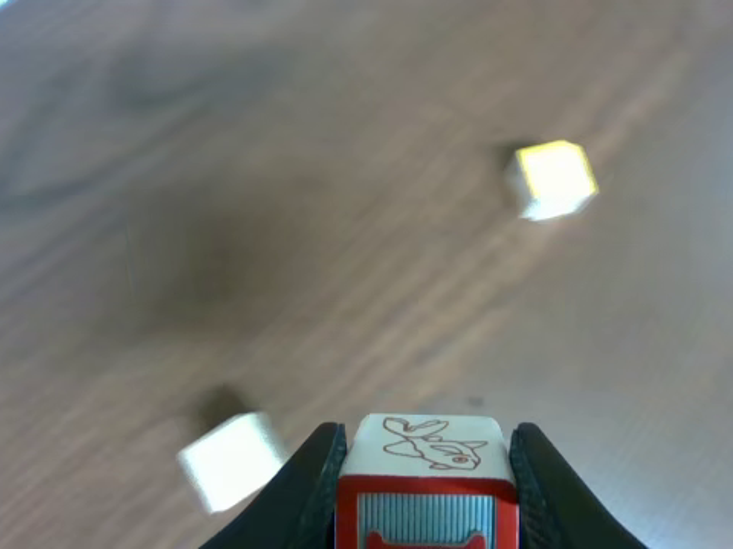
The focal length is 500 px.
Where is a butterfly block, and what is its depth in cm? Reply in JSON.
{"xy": [426, 488], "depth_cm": 7.8}
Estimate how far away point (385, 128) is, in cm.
29.7
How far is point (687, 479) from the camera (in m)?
0.256
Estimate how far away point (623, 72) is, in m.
0.323
